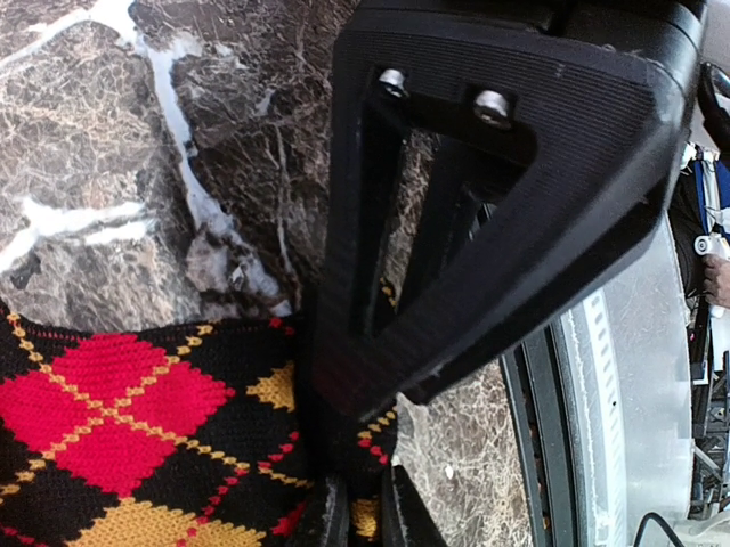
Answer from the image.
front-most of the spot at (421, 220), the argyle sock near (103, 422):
The argyle sock near (103, 422)
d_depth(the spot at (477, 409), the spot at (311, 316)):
37 mm
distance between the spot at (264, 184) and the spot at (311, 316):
38 mm
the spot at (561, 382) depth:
176 mm
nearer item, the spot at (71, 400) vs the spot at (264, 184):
The spot at (71, 400)
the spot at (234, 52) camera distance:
103 mm
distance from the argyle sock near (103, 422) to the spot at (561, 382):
194 mm
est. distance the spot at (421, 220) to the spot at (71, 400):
95 mm
